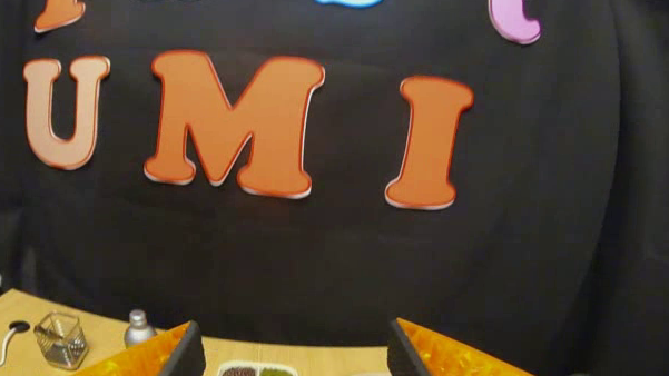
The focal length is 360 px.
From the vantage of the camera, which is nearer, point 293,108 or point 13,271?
point 293,108

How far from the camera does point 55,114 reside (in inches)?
27.26

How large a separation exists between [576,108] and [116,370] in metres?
0.912

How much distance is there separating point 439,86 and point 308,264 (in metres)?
0.496

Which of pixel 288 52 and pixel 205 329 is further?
pixel 205 329

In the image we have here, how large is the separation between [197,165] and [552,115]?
78.0 centimetres

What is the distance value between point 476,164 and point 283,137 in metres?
0.399

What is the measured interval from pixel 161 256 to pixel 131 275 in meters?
0.122

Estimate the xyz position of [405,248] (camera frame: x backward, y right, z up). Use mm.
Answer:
(-750, 151, -146)

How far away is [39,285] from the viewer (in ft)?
2.772

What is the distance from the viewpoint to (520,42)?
66.3 centimetres

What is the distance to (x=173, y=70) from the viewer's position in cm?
66.1

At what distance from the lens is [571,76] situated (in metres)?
0.678

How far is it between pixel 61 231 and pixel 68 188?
0.489ft

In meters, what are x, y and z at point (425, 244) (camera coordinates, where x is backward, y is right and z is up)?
(-0.749, 0.194, -0.136)

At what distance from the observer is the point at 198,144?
698 mm

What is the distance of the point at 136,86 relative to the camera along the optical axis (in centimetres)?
67.3

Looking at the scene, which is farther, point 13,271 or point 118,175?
point 13,271

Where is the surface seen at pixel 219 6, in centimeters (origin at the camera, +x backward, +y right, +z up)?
(-63.5, -22.7, 42.9)

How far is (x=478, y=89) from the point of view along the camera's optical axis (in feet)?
2.245

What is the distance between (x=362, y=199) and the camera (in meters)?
0.725
